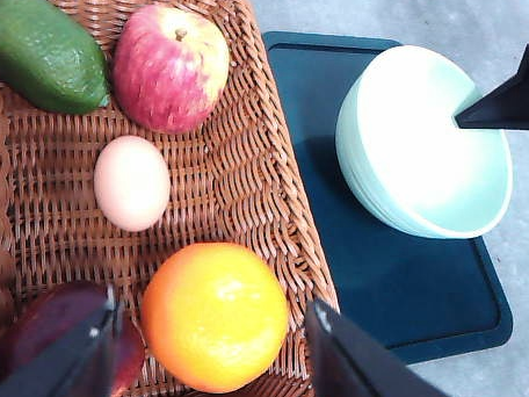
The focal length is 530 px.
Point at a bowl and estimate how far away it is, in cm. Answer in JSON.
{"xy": [419, 151], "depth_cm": 41.2}
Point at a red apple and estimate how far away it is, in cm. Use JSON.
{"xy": [172, 67], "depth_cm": 30.0}
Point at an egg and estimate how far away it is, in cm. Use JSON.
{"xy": [132, 182], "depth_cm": 29.6}
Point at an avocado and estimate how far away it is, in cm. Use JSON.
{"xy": [43, 51], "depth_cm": 29.6}
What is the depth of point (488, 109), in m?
0.377
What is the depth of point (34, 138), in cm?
33.0
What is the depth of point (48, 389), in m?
0.086
